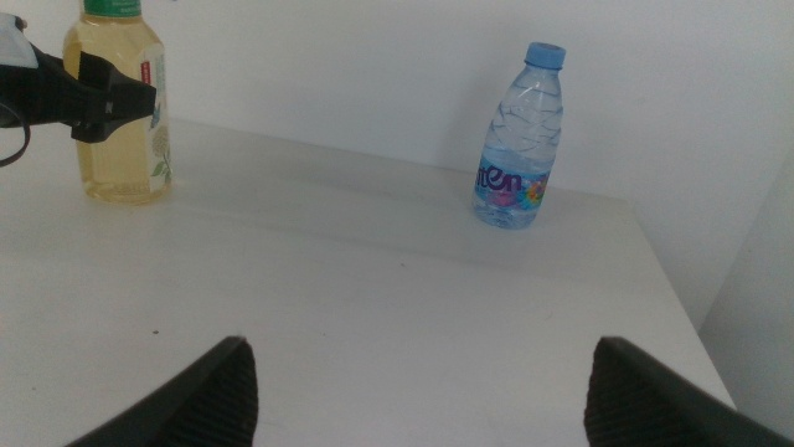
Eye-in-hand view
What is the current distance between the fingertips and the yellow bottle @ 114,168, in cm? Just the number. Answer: 42.7
